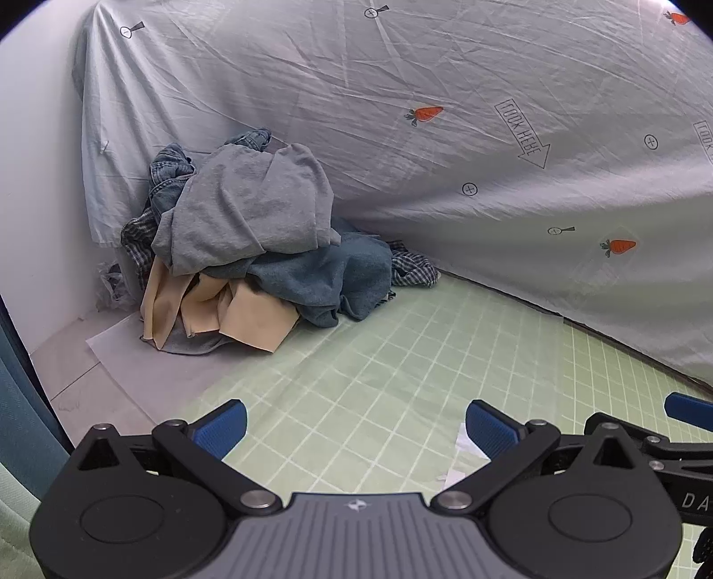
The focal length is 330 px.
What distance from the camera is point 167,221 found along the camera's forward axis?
0.370 m

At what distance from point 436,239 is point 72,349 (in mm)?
688

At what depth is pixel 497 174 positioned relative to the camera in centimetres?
51.7

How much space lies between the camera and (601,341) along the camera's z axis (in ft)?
1.758

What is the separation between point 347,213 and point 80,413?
23.49 inches

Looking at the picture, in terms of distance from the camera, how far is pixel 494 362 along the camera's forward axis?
46.4cm

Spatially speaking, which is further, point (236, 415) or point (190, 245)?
point (190, 245)

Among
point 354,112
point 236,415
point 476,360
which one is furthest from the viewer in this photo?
point 354,112

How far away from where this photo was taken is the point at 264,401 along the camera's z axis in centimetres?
36.9

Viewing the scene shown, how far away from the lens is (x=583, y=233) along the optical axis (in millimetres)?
476

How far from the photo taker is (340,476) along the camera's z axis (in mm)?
304

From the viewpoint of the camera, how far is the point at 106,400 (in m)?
0.327

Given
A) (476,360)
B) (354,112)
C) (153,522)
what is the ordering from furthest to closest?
(354,112), (476,360), (153,522)

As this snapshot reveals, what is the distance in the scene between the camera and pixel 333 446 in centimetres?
33.2

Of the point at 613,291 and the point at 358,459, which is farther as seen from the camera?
the point at 613,291

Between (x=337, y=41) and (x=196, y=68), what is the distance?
0.885 feet

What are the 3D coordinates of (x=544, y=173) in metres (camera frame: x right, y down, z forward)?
(0.335, -0.264, 0.475)

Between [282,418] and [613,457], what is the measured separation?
1.088 feet

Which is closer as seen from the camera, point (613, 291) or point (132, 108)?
point (132, 108)

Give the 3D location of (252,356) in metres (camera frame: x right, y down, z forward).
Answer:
(-0.136, 0.044, 0.426)

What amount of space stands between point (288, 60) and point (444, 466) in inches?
27.46

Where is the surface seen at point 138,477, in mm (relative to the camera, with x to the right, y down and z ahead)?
(-50, 35, 58)

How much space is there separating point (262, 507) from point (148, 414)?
35.6 centimetres
